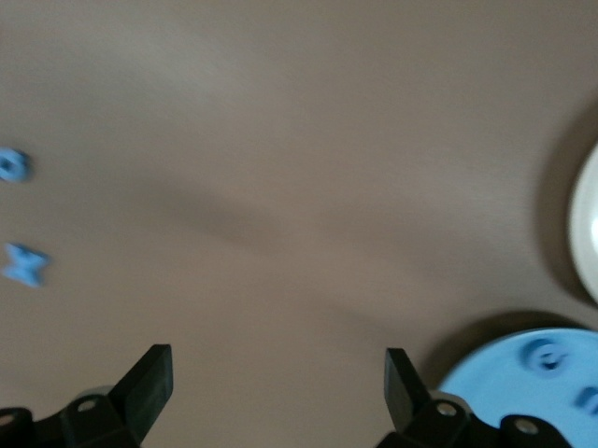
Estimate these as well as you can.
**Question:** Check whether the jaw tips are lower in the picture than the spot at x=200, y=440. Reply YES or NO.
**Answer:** NO

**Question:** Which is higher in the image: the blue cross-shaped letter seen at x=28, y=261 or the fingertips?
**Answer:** the blue cross-shaped letter seen at x=28, y=261

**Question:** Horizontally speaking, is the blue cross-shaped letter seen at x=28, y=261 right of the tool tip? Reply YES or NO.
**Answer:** NO

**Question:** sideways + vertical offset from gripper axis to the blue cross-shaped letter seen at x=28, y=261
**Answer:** 0.225 meters left, 0.020 meters up

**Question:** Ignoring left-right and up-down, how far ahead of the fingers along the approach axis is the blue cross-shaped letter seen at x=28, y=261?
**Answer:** 0.146 meters

